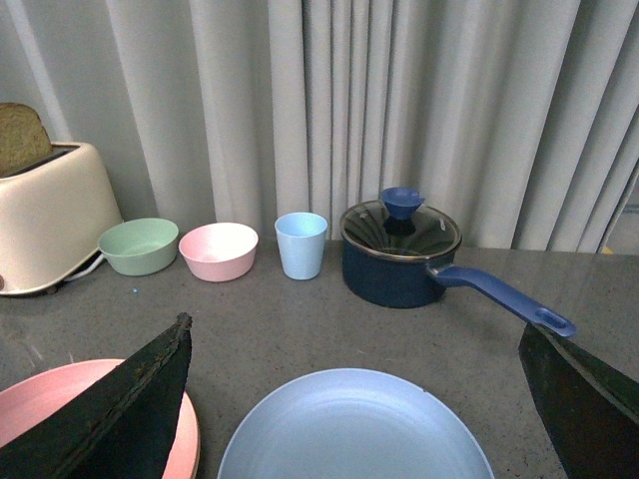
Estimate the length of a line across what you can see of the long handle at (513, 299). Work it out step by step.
True size ≈ 15.4 cm
Edge pixels: (441, 269), (574, 325)
Size in the image = √((574 − 441)² + (325 − 269)²) = 144 px
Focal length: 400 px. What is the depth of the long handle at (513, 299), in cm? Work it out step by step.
Depth = focal length × true size ÷ size in the image = 400 × 15.4 ÷ 144 = 42.8 cm
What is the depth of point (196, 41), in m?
0.533
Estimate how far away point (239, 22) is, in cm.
53.7
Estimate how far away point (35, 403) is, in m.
0.378
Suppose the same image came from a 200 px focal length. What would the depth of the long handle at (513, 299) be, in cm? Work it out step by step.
Depth = focal length × true size ÷ size in the image = 200 × 15.4 ÷ 144 = 21.4 cm
